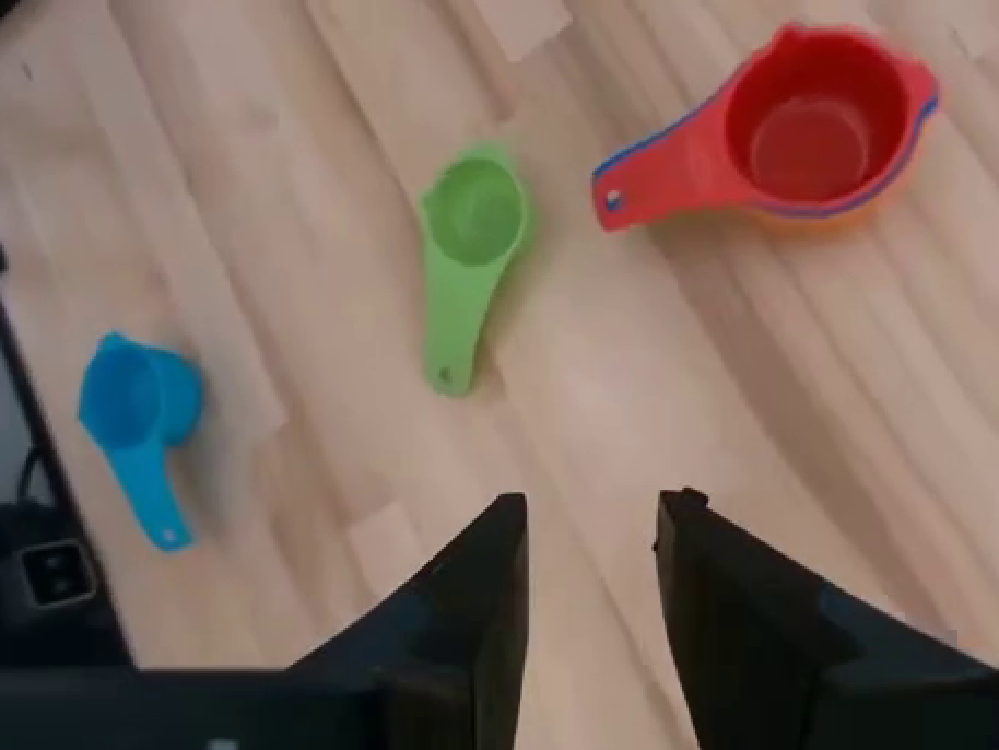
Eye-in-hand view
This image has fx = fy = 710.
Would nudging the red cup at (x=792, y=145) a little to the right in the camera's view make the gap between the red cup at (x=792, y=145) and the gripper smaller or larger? larger
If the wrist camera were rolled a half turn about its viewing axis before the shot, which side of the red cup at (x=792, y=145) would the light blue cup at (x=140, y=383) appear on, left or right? right
